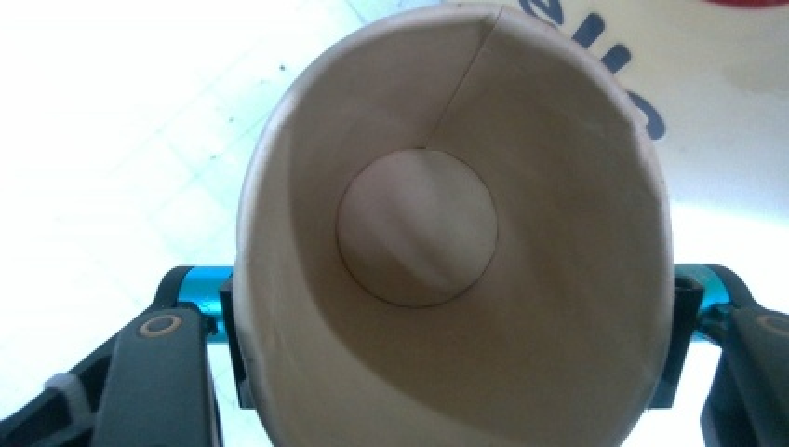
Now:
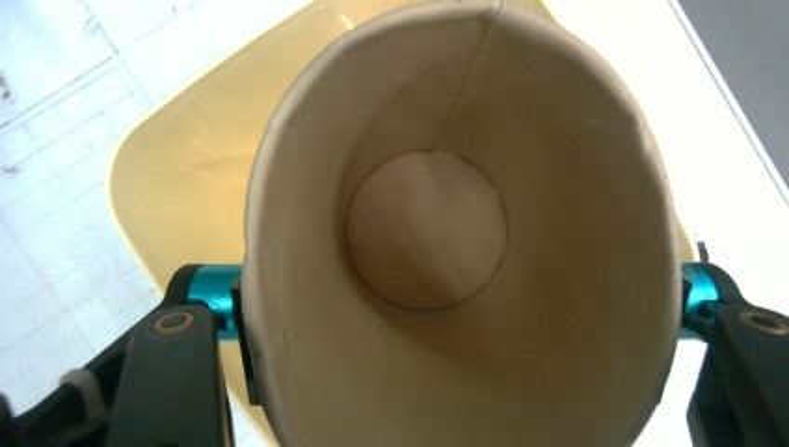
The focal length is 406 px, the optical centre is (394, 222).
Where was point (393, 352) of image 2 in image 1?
moved
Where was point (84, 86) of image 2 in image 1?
out of view
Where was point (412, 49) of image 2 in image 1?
moved
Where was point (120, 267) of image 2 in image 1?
[146, 118]
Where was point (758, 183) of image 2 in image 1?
out of view
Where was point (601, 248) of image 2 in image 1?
on the gripper
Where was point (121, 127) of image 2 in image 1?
out of view
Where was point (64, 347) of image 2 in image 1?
[69, 288]
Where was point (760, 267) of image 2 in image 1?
out of view
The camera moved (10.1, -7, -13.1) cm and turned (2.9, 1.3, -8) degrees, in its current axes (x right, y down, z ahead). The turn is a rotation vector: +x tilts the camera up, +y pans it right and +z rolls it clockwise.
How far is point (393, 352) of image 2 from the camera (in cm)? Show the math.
Same point in image 1: it moved, so can't triangulate
Depth ≈ 9.8 cm
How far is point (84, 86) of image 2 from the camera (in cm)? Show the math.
Same point in image 1: out of view, so can't triangulate
Depth ≈ 26.4 cm
